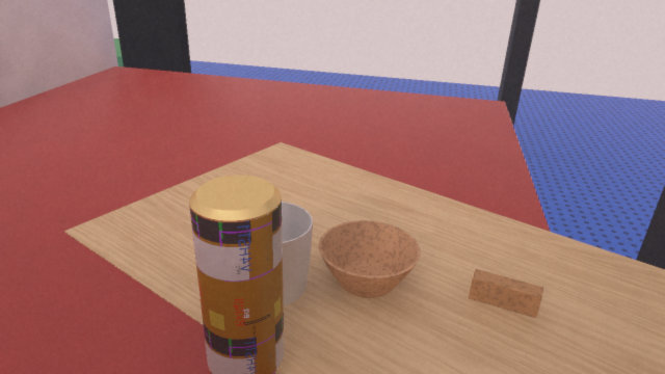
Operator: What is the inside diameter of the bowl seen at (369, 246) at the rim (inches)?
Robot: 3.2
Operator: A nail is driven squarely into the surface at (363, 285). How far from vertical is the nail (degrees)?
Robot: 63
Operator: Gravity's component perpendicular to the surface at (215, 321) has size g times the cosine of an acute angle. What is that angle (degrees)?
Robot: 90
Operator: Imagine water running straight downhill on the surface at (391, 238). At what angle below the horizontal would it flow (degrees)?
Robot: 64
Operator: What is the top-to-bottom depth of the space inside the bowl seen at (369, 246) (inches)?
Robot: 1.3
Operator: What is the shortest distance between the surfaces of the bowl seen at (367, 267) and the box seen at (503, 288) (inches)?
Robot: 1.8
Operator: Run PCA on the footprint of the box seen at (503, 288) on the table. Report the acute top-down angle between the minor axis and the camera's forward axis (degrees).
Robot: 25
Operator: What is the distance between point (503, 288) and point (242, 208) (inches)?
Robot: 9.3
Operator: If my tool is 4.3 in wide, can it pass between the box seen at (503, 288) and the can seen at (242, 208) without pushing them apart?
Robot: Yes
